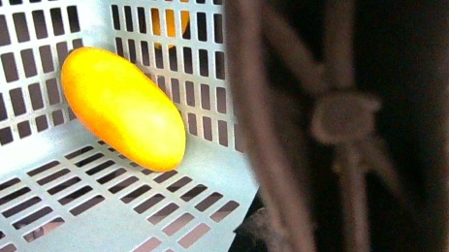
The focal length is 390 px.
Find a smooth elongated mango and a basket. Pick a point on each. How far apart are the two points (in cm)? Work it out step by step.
Smooth elongated mango: at (113, 99), depth ≈ 29.3 cm
Basket: at (68, 233), depth ≈ 24.8 cm
Gap across the image ≈ 8.7 cm
Depth gap = 29.3 - 24.8 = 4.5 cm
Total distance = sqrt(gap across the image^2 + depth gap^2) = sqrt(8.7^2 + 4.5^2) = 9.8 cm
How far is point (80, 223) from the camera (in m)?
0.256
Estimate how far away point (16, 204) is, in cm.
27.1
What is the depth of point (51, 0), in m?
0.295
